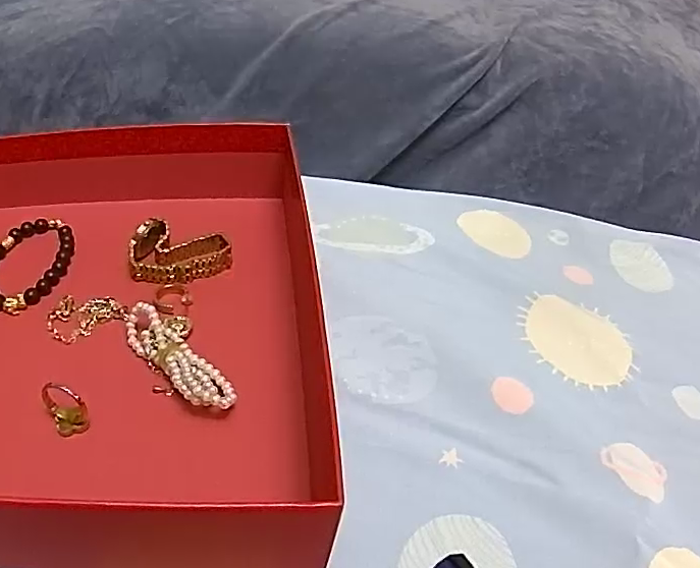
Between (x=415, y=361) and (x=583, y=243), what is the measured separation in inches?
6.79

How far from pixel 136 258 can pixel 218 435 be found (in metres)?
0.116

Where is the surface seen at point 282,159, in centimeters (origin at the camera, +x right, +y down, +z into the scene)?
(-3.6, -7.2, 35.5)

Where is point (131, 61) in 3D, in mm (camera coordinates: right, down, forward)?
(-256, -288, 722)

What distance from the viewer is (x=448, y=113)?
0.790 metres

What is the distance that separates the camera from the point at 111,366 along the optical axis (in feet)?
0.835

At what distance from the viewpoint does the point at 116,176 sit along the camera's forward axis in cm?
34.4

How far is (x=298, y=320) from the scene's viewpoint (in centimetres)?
28.8

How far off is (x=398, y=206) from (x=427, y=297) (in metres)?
0.087

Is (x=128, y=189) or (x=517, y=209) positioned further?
(x=517, y=209)

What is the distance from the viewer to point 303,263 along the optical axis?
0.269m

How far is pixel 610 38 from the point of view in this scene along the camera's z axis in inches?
33.17

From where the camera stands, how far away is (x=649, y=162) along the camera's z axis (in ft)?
2.715

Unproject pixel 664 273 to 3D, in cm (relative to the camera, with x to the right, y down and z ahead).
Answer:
(21.2, -1.5, 38.1)

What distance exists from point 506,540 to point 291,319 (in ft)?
0.453

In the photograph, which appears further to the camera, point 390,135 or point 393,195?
point 390,135

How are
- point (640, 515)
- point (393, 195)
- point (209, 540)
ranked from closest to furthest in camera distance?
point (209, 540)
point (640, 515)
point (393, 195)

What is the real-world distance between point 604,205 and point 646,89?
186 mm

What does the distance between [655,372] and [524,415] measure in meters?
0.097

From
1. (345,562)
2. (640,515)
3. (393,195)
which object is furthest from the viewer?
(393,195)

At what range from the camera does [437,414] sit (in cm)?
25.9

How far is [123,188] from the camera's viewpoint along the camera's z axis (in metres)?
0.349

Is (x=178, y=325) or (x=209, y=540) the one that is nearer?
(x=209, y=540)
